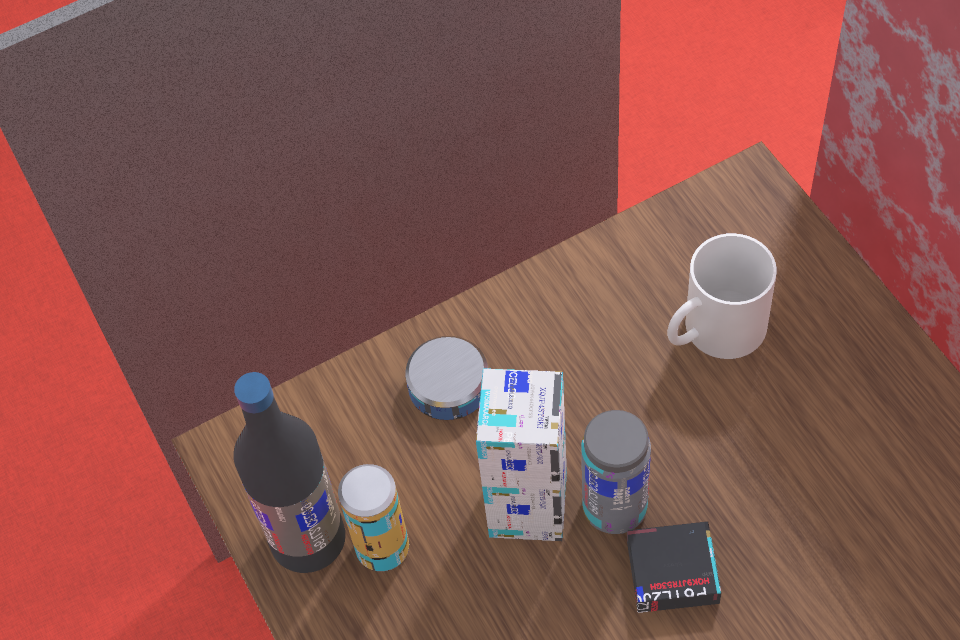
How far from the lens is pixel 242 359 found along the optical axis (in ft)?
7.247

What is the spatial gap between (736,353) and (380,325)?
0.769 metres

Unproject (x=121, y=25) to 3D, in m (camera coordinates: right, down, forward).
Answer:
(-0.364, -0.299, 1.644)

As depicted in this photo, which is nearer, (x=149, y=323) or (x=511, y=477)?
(x=511, y=477)

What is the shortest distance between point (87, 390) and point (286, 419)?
1.485 metres

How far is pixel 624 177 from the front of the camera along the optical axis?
9.746 ft

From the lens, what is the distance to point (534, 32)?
1995 mm

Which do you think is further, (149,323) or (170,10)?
(149,323)

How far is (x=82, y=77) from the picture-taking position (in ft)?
5.479

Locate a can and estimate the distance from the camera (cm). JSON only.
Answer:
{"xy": [374, 517], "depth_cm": 147.1}

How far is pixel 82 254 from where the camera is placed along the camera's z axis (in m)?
1.878

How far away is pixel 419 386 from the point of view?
64.74 inches

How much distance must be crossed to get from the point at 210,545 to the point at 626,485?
1.224 metres

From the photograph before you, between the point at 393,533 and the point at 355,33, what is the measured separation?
614mm

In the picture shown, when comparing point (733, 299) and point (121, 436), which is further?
point (121, 436)

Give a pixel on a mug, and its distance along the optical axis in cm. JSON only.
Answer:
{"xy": [730, 281], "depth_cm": 170.3}

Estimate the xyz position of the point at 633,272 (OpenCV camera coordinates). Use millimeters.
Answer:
(165, -51, 1743)

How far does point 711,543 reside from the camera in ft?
5.057

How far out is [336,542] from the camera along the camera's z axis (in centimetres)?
156.9
